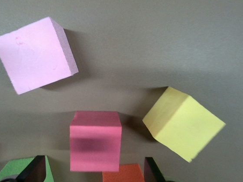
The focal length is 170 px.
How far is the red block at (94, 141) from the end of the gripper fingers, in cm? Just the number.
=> 3.6
